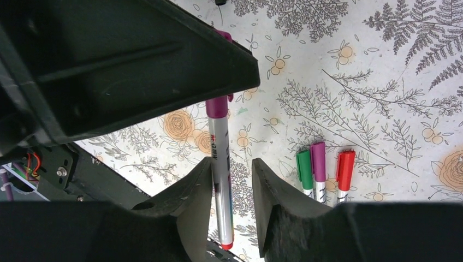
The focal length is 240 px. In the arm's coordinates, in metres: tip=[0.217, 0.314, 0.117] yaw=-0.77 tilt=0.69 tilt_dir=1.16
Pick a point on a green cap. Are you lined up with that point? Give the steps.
Green cap: at (303, 156)
Going straight down, the gripper lands at: (232, 162)
Error right in the image ≈ 0.044 m
Error up in the image ≈ -0.027 m, ignoring height (the point only appears above the landing spot because of the viewpoint)
Image right, in the arm's axes = (cos(yaw), sin(yaw)) = (cos(-0.77), sin(-0.77)) = (0.718, -0.696)
Image up, in the arm's axes = (-sin(yaw), cos(yaw)) = (0.696, 0.718)
Move = error right × image right + error up × image up = 0.044 × (0.718, -0.696) + (-0.027) × (0.696, 0.718) = (0.013, -0.050) m
Target = tip + move = (0.217, 0.314) + (0.013, -0.050) = (0.230, 0.264) m
Distance to move = √(0.013² + (-0.050)²) = 0.052 m
Lined up (within 0.02 m)? 0.052 ≥ 0.02, so no
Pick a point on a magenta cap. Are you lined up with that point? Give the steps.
Magenta cap: at (317, 148)
Going straight down, the gripper lands at: (232, 162)
Error right in the image ≈ 0.057 m
Error up in the image ≈ -0.017 m, ignoring height (the point only appears above the landing spot because of the viewpoint)
Image right, in the arm's axes = (cos(yaw), sin(yaw)) = (cos(-0.77), sin(-0.77)) = (0.718, -0.696)
Image up, in the arm's axes = (-sin(yaw), cos(yaw)) = (0.696, 0.718)
Move = error right × image right + error up × image up = 0.057 × (0.718, -0.696) + (-0.017) × (0.696, 0.718) = (0.029, -0.052) m
Target = tip + move = (0.217, 0.314) + (0.029, -0.052) = (0.246, 0.262) m
Distance to move = √(0.029² + (-0.052)²) = 0.060 m
Lined up (within 0.02 m)? 0.060 ≥ 0.02, so no
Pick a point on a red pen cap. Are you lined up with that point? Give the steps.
Red pen cap: at (346, 158)
Going straight down, the gripper lands at: (232, 162)
Error right in the image ≈ 0.084 m
Error up in the image ≈ -0.025 m
Image right, in the arm's axes = (cos(yaw), sin(yaw)) = (cos(-0.77), sin(-0.77)) = (0.718, -0.696)
Image up, in the arm's axes = (-sin(yaw), cos(yaw)) = (0.696, 0.718)
Move = error right × image right + error up × image up = 0.084 × (0.718, -0.696) + (-0.025) × (0.696, 0.718) = (0.043, -0.076) m
Target = tip + move = (0.217, 0.314) + (0.043, -0.076) = (0.260, 0.238) m
Distance to move = √(0.043² + (-0.076)²) = 0.087 m
Lined up (within 0.02 m)? 0.087 ≥ 0.02, so no
